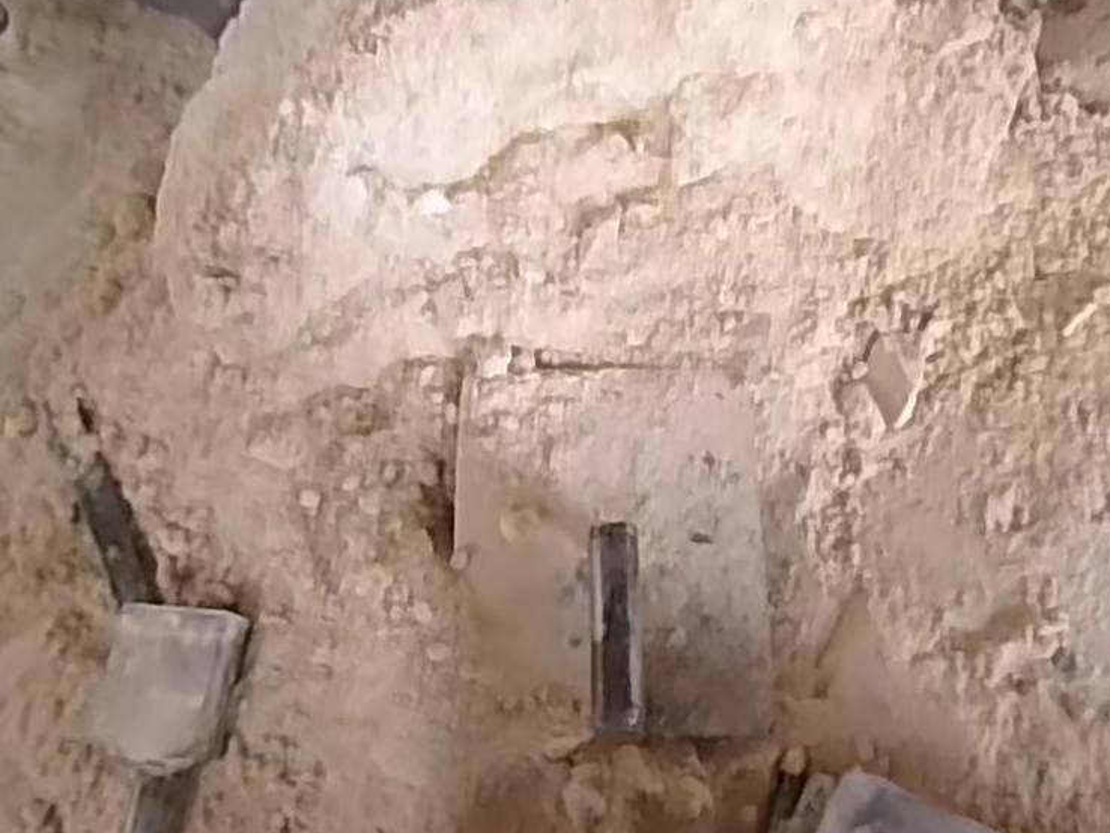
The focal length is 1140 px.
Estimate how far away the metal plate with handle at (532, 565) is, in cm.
60.6
